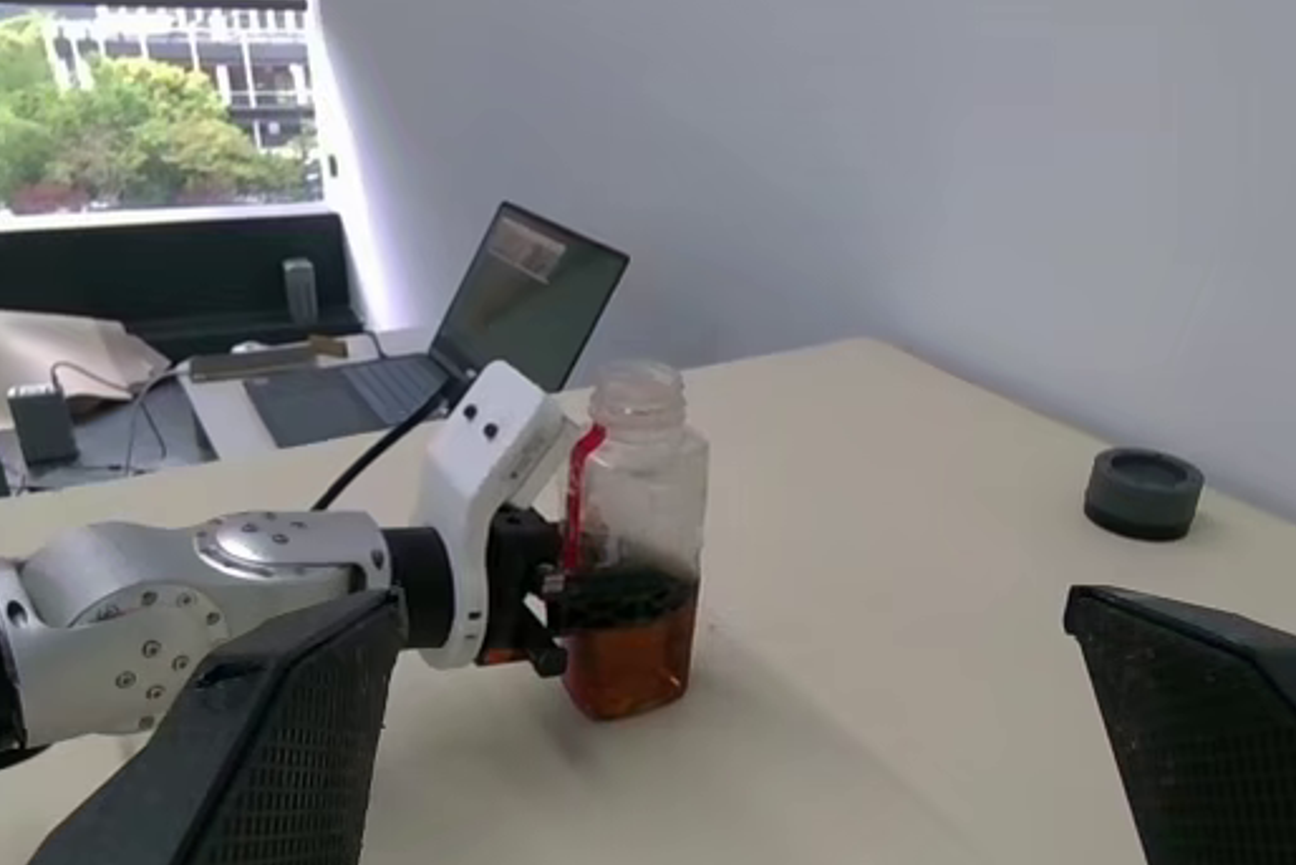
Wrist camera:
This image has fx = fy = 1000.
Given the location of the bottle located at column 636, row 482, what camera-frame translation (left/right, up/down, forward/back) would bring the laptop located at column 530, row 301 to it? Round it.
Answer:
right: 10 cm; down: 20 cm; back: 57 cm
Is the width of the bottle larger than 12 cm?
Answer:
no
